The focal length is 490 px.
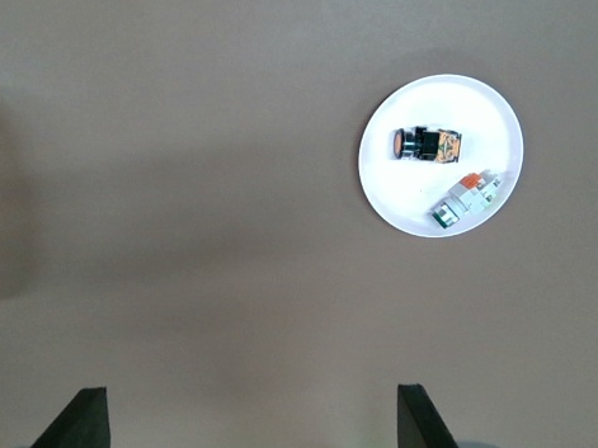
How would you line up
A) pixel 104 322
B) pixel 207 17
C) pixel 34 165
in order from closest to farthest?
pixel 207 17 < pixel 34 165 < pixel 104 322

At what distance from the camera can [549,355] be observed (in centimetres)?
65.2

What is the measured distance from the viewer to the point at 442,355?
0.648 m

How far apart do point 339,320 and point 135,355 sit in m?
0.271

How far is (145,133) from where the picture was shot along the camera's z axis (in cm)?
55.8

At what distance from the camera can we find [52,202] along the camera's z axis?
57.9 cm

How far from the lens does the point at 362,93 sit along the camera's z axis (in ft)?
1.810

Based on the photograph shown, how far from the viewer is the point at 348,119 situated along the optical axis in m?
0.560

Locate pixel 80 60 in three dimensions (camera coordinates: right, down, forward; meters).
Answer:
(-0.243, -0.182, 0.533)

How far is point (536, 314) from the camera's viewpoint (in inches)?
24.96

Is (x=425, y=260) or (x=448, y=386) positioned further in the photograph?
(x=448, y=386)

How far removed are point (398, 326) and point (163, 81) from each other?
16.27 inches

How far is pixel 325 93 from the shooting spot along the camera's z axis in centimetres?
55.1

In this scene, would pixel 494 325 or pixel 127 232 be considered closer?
pixel 127 232

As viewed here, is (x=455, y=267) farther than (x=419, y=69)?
Yes

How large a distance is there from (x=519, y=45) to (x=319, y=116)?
0.232m

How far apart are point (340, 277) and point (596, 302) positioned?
32.8 cm

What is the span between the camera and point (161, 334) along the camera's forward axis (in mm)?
631

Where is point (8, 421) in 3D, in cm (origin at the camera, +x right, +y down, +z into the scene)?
(-40.2, 27.4, 66.5)

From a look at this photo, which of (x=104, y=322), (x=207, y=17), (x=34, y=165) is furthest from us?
(x=104, y=322)

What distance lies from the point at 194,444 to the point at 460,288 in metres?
0.419

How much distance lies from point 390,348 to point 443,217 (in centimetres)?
19.3

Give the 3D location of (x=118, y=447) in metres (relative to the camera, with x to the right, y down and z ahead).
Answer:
(-0.252, 0.313, 0.680)
